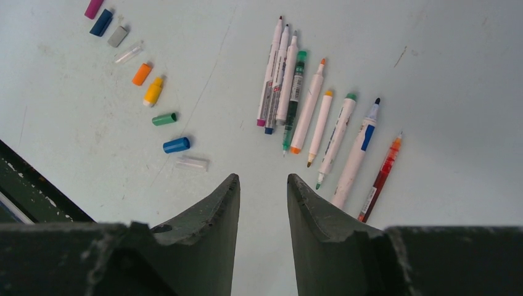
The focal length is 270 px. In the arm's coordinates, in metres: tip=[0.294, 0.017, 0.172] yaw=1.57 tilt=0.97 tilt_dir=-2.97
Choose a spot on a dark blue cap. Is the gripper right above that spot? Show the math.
Dark blue cap: pixel (179, 145)
Spot straight below the gripper: (298, 172)
Gap right in the image ≈ -0.148 m
Gap up in the image ≈ 0.035 m
Image right, in the arm's axes = (cos(yaw), sin(yaw)) = (cos(1.57), sin(1.57)) = (0.001, 1.000)
Image up, in the arm's axes = (-sin(yaw), cos(yaw)) = (-1.000, 0.001)
Move = gap right · image right + gap up · image up = -0.148 · (0.001, 1.000) + 0.035 · (-1.000, 0.001) = (-0.035, -0.148) m
Target = tip + move = (0.294, 0.017) + (-0.035, -0.148) = (0.259, -0.131) m
Distance to move = √((-0.035)² + (-0.148)²) = 0.152 m
Lined up (within 0.02 m)? 0.152 ≥ 0.02, so no
